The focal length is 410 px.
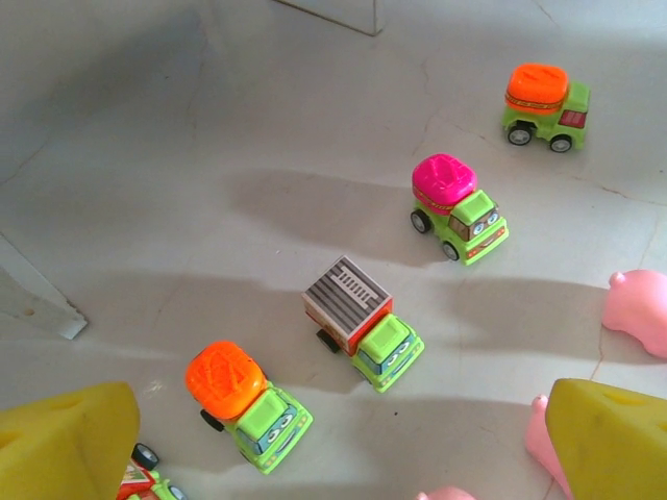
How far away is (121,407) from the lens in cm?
8.9

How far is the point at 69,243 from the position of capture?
242mm

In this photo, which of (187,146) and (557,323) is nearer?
(557,323)

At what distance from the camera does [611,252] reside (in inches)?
8.02

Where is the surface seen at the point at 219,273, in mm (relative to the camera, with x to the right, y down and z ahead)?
(-62, 13, 222)

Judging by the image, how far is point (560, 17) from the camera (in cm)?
29.5

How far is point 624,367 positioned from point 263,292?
171mm

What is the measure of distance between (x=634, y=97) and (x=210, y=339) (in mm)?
288

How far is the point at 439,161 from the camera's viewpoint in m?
0.199

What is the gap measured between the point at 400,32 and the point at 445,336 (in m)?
0.233

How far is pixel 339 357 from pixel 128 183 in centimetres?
17.6

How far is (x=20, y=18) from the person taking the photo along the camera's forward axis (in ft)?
1.220

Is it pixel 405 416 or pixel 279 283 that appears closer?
pixel 405 416

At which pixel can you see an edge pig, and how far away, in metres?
(638, 310), 0.168 metres

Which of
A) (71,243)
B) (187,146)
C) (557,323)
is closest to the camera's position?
(557,323)

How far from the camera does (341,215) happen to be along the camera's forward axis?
0.759 feet

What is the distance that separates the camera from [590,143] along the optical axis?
238 mm

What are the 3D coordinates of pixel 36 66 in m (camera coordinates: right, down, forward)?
(-0.244, -0.150, 0.333)
